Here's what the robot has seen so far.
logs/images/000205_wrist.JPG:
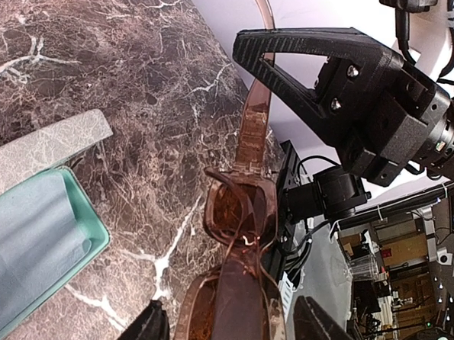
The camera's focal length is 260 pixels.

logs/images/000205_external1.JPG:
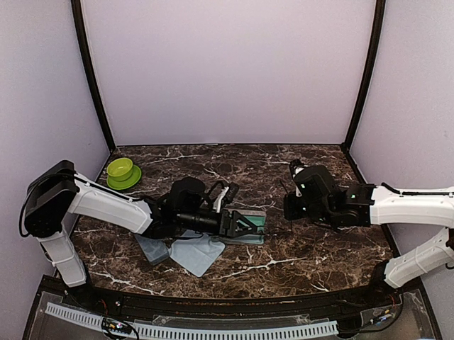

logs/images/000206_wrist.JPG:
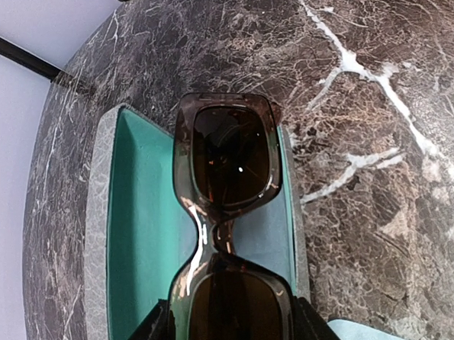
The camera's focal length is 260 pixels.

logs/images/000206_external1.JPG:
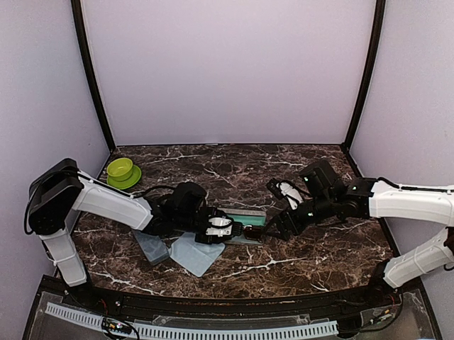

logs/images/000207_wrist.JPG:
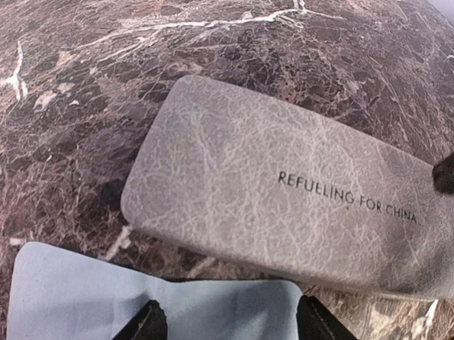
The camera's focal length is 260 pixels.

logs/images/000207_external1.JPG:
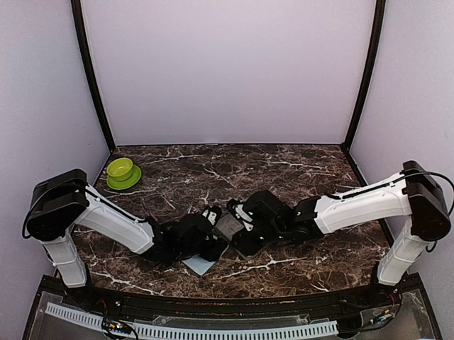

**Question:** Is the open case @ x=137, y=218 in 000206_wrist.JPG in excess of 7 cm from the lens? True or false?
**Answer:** True

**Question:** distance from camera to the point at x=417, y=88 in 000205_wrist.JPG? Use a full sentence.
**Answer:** In camera coordinates, the point at x=417, y=88 in 000205_wrist.JPG has a depth of 10.1 cm.

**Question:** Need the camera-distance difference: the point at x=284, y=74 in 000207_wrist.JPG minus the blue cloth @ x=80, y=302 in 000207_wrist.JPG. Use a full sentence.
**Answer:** The depth of the point at x=284, y=74 in 000207_wrist.JPG exceeds that of the blue cloth @ x=80, y=302 in 000207_wrist.JPG by 6.6 cm.

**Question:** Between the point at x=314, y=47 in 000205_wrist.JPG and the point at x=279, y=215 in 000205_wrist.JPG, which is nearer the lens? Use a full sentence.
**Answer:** Between the point at x=279, y=215 in 000205_wrist.JPG and the point at x=314, y=47 in 000205_wrist.JPG, the one more in the foreground is the point at x=314, y=47 in 000205_wrist.JPG.

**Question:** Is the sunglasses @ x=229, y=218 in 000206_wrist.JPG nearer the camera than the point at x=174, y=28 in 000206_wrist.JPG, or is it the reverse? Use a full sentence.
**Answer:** Between the sunglasses @ x=229, y=218 in 000206_wrist.JPG and the point at x=174, y=28 in 000206_wrist.JPG, the lens is nearest to the sunglasses @ x=229, y=218 in 000206_wrist.JPG.

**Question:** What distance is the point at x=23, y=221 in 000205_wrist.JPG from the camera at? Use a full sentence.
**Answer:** As far as I can tell, the point at x=23, y=221 in 000205_wrist.JPG is 12.8 cm from the camera.

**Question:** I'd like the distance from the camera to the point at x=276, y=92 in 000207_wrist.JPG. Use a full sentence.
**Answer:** Measured from the camera, the point at x=276, y=92 in 000207_wrist.JPG is 15.0 cm away.

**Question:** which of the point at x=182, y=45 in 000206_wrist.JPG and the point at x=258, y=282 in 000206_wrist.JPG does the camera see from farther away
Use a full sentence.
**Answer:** Of the point at x=182, y=45 in 000206_wrist.JPG and the point at x=258, y=282 in 000206_wrist.JPG, the one farther from the camera is the point at x=182, y=45 in 000206_wrist.JPG.

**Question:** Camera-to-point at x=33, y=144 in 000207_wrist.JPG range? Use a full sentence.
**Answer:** Along the camera's viewing axis, the point at x=33, y=144 in 000207_wrist.JPG is 11.5 cm out.

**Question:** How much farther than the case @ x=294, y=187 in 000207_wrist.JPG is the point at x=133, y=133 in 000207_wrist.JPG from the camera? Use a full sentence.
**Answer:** Along the optical axis, the point at x=133, y=133 in 000207_wrist.JPG is offset behind the case @ x=294, y=187 in 000207_wrist.JPG by 3.7 cm.

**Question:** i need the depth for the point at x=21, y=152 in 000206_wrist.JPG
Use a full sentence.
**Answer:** The point at x=21, y=152 in 000206_wrist.JPG lies at roughly 48.3 cm from the camera.

